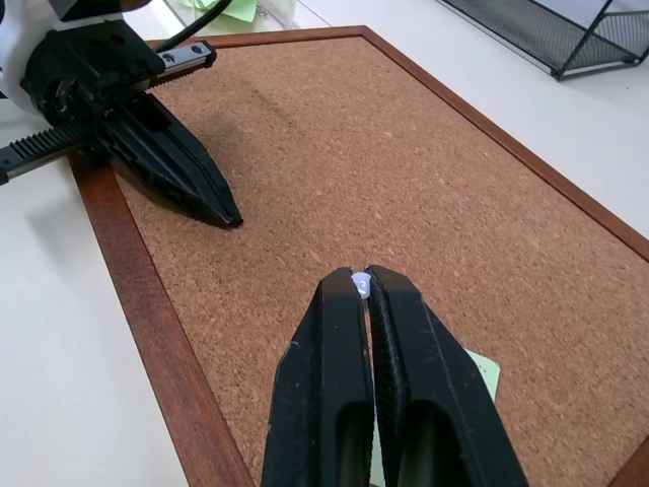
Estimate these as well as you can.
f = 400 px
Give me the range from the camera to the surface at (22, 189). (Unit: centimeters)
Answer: 20.0
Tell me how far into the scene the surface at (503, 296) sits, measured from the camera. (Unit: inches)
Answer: 7.9
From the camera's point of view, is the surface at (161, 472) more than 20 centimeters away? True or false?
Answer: False.
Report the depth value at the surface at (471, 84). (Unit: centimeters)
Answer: 35.0
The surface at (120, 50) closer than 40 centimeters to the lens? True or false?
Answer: True.
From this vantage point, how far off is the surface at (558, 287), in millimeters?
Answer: 213
